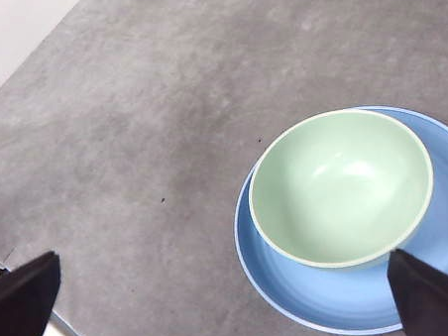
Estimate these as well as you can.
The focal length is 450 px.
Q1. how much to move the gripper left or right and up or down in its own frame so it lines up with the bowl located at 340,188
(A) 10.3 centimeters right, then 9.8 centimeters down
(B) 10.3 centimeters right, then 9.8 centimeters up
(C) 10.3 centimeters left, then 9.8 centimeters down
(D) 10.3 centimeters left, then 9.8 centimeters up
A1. (A) 10.3 centimeters right, then 9.8 centimeters down

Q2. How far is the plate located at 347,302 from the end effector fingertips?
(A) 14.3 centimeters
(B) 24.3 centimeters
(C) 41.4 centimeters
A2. (B) 24.3 centimeters

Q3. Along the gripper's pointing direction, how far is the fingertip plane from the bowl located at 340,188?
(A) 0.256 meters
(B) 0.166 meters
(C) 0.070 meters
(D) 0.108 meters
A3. (A) 0.256 meters

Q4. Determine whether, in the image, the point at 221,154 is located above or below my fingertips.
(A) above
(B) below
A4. (A) above

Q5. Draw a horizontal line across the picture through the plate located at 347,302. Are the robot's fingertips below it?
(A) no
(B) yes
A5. (A) no

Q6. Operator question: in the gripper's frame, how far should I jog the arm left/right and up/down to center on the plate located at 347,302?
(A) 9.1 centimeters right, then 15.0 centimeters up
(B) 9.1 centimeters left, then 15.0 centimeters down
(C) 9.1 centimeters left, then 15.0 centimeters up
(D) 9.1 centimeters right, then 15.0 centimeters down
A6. (D) 9.1 centimeters right, then 15.0 centimeters down

